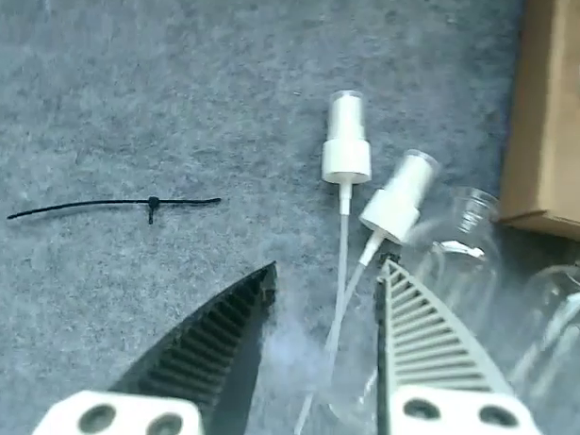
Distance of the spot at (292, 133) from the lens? 8.5 inches
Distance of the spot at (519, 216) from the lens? 7.1 inches
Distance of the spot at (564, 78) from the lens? 8.2 inches
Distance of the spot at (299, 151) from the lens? 8.5 inches
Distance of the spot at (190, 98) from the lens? 8.8 inches
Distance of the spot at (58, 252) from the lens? 8.6 inches
